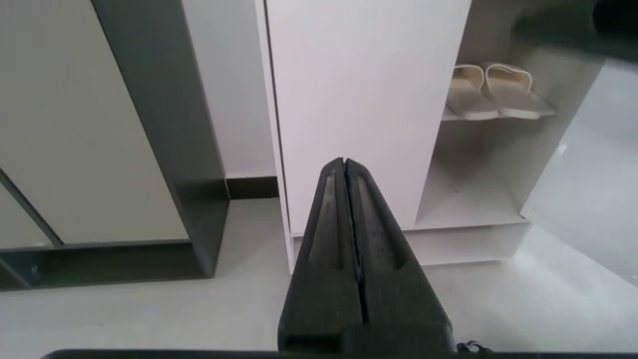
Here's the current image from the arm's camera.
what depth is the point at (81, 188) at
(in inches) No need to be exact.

Estimated at 19 inches.

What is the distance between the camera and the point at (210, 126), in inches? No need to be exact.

Maybe 28 inches.

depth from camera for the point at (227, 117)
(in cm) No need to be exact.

Approximately 71 centimetres.

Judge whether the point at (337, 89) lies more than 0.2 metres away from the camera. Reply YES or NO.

YES

